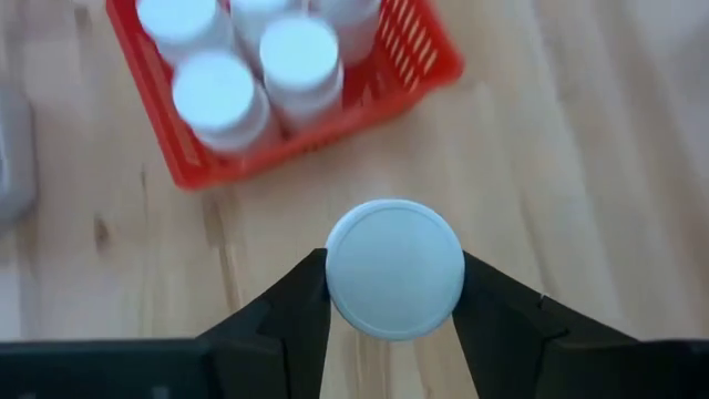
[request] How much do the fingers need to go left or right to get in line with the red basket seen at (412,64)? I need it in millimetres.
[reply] Right 23mm
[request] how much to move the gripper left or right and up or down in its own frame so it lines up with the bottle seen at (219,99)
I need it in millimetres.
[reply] Left 73mm / up 45mm
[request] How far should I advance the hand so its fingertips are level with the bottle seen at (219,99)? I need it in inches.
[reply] ~2.8in
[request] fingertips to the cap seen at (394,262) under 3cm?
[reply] Yes
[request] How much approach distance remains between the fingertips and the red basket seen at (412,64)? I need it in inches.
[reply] ~5.5in
